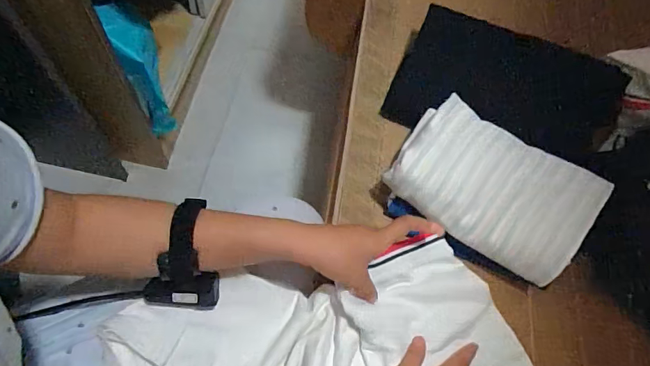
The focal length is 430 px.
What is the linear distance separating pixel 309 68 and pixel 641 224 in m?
0.729

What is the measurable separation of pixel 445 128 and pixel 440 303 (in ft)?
0.680

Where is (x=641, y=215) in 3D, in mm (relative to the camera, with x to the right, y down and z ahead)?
(422, 43, 574)

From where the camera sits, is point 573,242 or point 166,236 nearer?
point 166,236

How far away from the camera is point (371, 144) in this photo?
60.1 cm

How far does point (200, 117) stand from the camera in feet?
3.485

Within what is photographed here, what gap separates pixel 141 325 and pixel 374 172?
330 millimetres

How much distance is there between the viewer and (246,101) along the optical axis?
1.061 meters

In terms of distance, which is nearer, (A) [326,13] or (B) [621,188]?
(B) [621,188]

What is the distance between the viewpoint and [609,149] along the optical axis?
1.982ft

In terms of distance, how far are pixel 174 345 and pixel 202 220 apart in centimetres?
14.6

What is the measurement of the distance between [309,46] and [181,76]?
1.058 feet

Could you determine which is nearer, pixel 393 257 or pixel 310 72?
pixel 393 257

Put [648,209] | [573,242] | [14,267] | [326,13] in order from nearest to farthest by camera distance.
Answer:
[14,267] → [573,242] → [648,209] → [326,13]

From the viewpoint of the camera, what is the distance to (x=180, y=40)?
1047mm

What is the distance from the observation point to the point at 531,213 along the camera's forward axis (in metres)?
0.494

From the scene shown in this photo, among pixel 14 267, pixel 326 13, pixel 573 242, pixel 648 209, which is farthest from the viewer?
pixel 326 13

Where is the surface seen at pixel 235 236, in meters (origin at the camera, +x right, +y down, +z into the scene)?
(-0.085, 0.051, 0.409)

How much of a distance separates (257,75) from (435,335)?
77.9cm

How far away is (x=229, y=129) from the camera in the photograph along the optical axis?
3.469 ft

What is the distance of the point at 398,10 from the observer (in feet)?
2.809

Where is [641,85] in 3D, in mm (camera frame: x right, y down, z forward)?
(427, -131, 581)

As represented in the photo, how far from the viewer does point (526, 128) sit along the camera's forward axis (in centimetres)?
64.0
